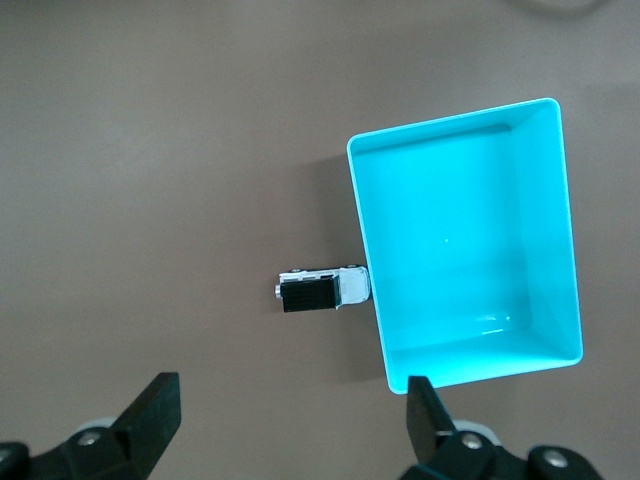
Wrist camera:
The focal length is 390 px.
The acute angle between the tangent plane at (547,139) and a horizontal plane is 86°.
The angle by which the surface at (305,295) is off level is 1°.
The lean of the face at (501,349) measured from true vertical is 0°.
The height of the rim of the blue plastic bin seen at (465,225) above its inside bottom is 9.5 cm.
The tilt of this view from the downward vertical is 8°.
